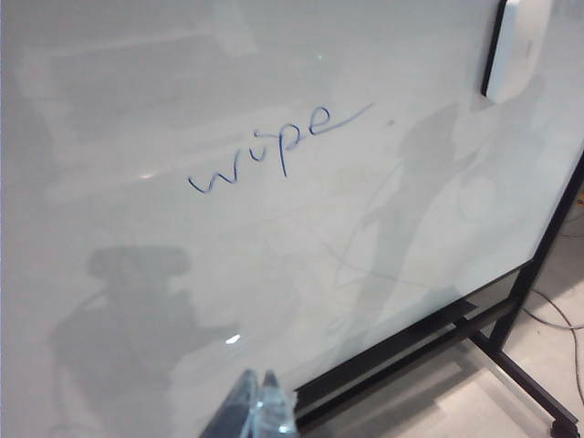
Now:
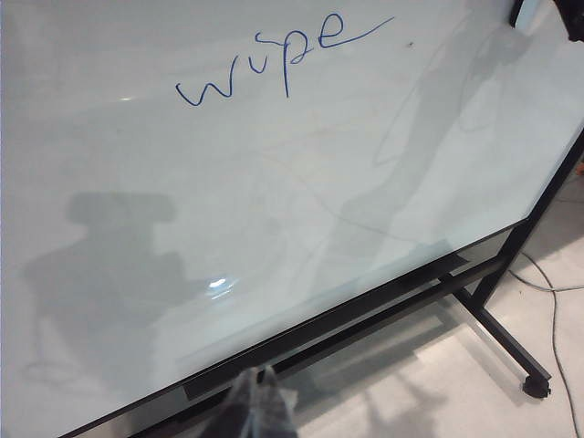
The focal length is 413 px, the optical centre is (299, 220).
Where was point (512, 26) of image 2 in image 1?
[484, 96]
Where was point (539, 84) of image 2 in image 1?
[520, 140]
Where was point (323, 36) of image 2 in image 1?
[313, 126]
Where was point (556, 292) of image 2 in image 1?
[575, 330]
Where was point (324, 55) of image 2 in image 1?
[316, 140]
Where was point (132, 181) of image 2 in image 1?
[154, 259]
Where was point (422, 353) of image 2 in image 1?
[444, 402]
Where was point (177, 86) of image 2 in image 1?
[189, 179]
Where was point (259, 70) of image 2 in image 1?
[259, 158]
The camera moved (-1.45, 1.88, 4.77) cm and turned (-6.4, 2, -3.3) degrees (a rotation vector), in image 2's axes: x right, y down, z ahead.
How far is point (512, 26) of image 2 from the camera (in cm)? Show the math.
Same point in image 1: (484, 96)
Lens distortion: small
With the camera's turn undone = (484, 96) rotated by (6.4, -2, 3.3) degrees = (482, 57)
Shift in y = 57 − 26 = 31 px
Pixels from centre = 57 − 220 = -163 px
Depth = (focal length × move down − pixels from centre × move ahead) / shift = (413 × 1.88 − (-163) × 4.77) / 31 = (776.44 − (-777.51)) / 31 = 1553.95 / 31 = 50.1 cm
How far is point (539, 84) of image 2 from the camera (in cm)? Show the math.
Same point in image 1: (520, 140)
Lens distortion: small
With the camera's turn undone = (520, 140) rotated by (6.4, -2, 3.3) degrees = (513, 106)
Shift in x = 513 − 539 = -26 px
Pixels from centre = 513 − 299 = 214 px
Depth = (focal length × move right − pixels from centre × move ahead) / shift = (413 × (-1.45) − 214 × 4.77) / (-26) = (-598.85 − 1020.78) / (-26) = -1619.63 / (-26) = 62.3 cm
